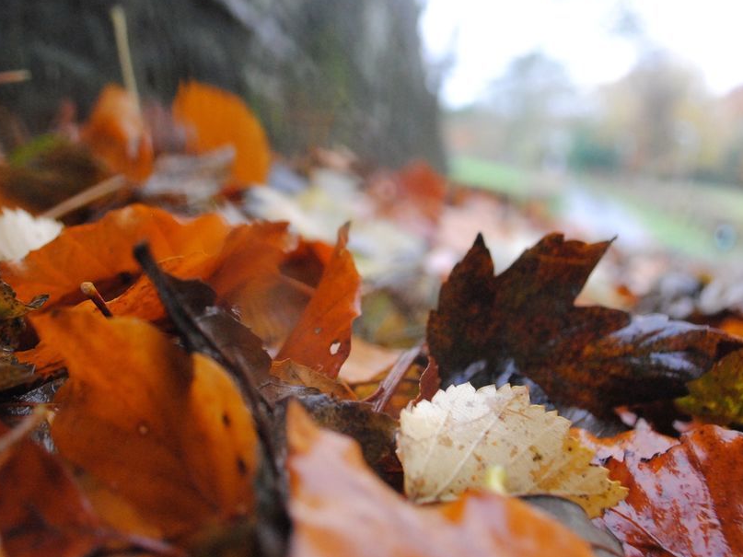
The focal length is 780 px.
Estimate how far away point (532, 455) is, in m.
0.159
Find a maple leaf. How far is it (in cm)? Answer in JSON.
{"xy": [565, 330], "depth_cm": 21.0}
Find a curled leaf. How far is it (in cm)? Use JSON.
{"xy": [502, 442], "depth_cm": 15.9}
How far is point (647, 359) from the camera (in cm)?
20.6
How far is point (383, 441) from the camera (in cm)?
15.7
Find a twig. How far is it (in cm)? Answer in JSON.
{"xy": [87, 197], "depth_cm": 30.7}
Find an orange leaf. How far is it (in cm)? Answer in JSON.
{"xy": [152, 422], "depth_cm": 14.3}
